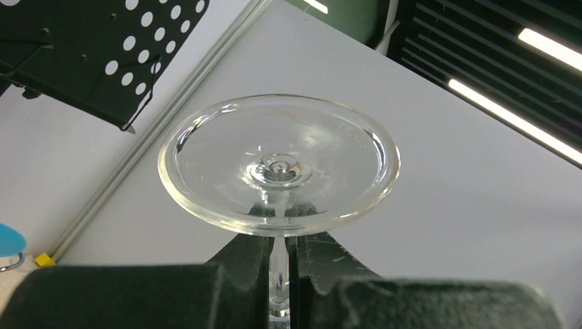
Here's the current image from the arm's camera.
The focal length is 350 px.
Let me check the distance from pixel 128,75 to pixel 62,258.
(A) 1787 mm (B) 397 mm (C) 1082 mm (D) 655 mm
D
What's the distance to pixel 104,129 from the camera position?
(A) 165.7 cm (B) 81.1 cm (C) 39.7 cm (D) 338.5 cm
B
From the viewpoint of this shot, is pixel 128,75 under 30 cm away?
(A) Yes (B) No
B
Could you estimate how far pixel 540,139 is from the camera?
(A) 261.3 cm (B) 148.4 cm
A
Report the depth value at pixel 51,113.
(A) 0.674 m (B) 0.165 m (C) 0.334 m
A
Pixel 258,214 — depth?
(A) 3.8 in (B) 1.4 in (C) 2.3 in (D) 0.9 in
A
